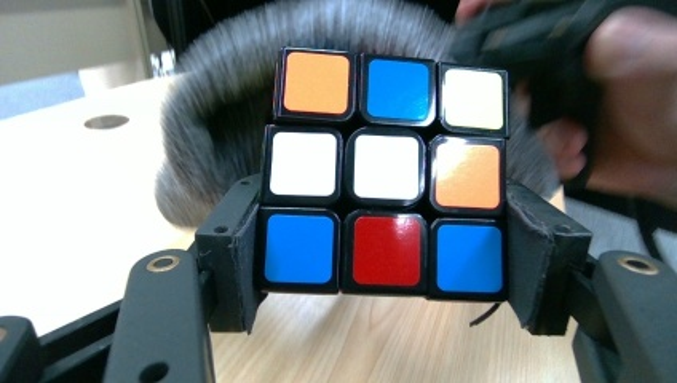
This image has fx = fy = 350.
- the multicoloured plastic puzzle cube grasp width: 60 mm
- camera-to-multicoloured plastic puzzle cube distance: 85 mm
